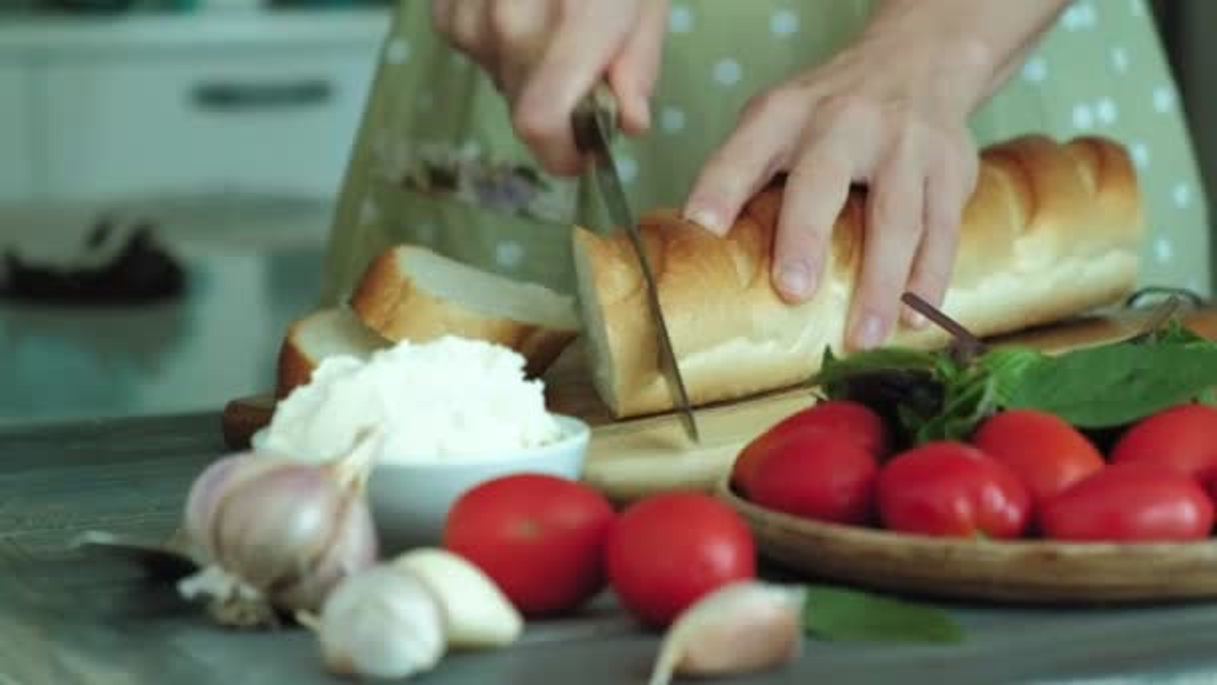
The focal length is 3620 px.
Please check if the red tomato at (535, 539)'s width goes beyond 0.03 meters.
yes
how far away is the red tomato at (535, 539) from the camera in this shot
1.27 meters.
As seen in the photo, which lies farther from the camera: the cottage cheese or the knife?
The knife sits farther back.
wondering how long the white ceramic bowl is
Best guess, 0.12 meters.
